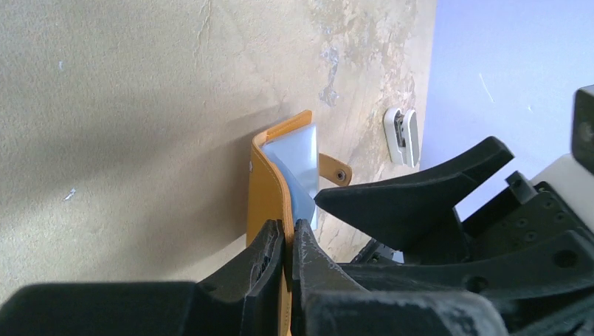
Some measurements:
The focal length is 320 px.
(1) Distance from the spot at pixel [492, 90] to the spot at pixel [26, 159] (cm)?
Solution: 64.4 cm
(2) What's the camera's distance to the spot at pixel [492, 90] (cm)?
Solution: 55.9 cm
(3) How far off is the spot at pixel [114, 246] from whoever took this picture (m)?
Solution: 0.174 m
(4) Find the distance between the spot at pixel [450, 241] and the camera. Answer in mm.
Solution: 192 mm
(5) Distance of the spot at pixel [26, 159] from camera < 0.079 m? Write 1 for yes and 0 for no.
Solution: 0
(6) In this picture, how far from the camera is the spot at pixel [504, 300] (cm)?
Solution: 12.1 cm
